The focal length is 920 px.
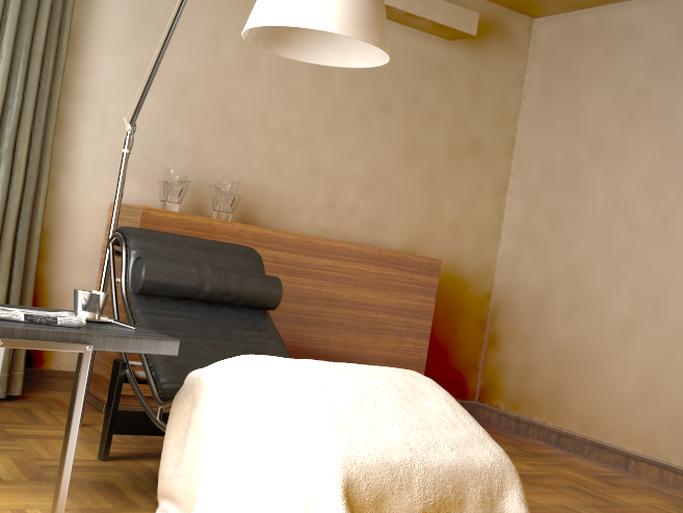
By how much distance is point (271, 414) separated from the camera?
7.31 ft

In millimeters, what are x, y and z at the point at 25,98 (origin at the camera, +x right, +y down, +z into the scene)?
(-1287, -644, 3699)

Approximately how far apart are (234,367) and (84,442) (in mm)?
1184

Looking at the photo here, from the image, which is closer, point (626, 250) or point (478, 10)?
point (626, 250)

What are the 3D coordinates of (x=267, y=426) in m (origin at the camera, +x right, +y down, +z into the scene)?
(-0.18, 0.41, 2.23)

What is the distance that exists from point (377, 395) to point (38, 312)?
906 mm

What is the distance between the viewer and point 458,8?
5027 millimetres

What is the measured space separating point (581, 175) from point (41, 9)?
301cm

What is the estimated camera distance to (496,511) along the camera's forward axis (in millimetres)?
2268

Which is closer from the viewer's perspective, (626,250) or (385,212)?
(626,250)

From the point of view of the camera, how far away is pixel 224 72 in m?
4.56

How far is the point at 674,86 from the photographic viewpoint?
15.5 feet

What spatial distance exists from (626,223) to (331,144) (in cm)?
162

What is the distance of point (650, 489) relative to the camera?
13.9 feet

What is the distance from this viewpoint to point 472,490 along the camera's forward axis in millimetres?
2243

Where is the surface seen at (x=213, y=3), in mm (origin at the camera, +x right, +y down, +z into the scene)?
(-634, -1253, 4497)

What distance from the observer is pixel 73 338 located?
7.41 feet

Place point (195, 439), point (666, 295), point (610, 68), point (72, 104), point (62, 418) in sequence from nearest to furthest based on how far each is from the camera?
1. point (195, 439)
2. point (62, 418)
3. point (72, 104)
4. point (666, 295)
5. point (610, 68)

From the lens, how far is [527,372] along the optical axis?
5307 millimetres

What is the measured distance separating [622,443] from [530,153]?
1788 mm

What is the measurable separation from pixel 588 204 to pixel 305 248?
1.71 m

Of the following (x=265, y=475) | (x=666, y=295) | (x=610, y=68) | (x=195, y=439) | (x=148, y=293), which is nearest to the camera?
(x=265, y=475)
